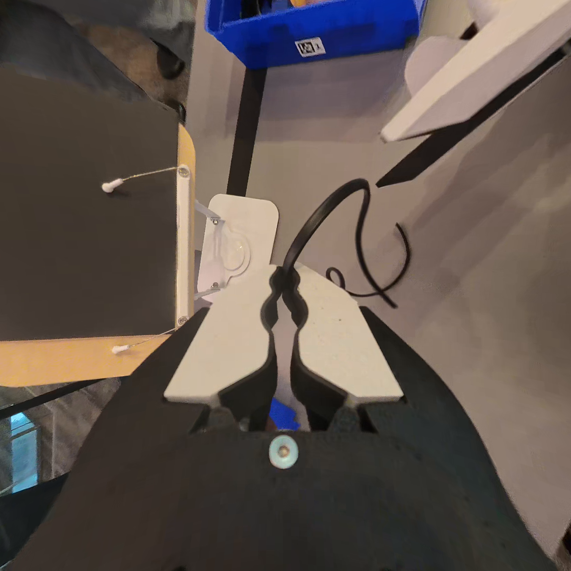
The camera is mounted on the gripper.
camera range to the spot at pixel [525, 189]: 0.298 m.
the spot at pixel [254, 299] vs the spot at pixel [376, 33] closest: The spot at pixel [254, 299].
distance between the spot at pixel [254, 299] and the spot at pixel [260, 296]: 0.003 m.
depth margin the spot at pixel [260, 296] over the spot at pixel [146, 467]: 0.052 m.
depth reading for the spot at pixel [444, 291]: 0.343 m.
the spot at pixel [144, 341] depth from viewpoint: 0.302 m.
